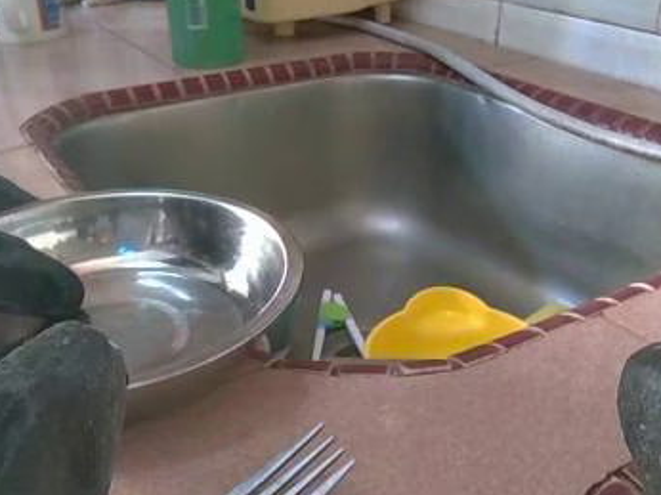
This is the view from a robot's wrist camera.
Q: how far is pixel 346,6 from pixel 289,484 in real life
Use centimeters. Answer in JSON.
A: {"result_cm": 59.6}
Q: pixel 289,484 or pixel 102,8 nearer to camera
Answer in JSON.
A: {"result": "pixel 289,484"}
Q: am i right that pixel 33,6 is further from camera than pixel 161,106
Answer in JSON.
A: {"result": true}
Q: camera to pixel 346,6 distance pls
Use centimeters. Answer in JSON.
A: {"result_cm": 72.8}
